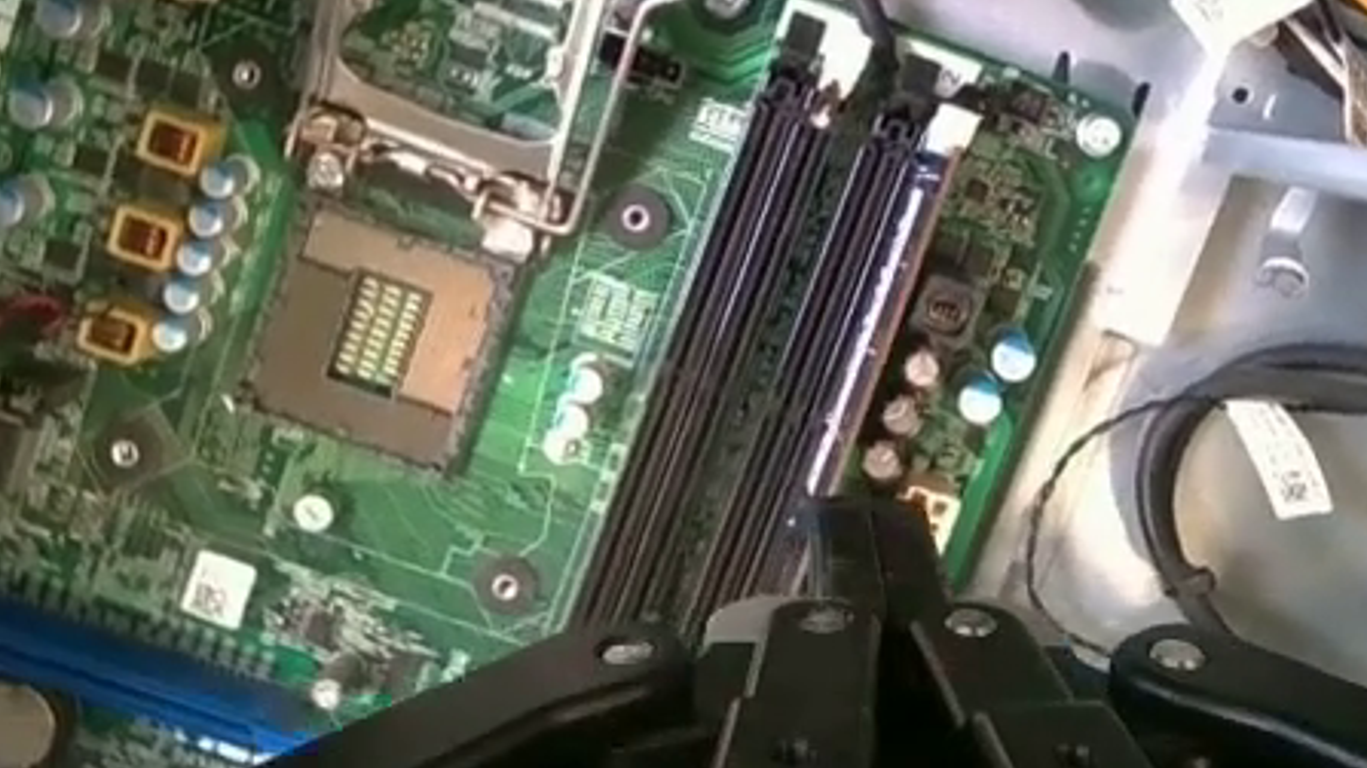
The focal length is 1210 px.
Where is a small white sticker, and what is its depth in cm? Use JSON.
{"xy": [1282, 454], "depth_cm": 22.6}
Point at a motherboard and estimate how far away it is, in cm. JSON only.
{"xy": [365, 267], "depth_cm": 21.8}
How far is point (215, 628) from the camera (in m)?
0.23
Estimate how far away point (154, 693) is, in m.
0.22
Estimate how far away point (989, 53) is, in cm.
22.8
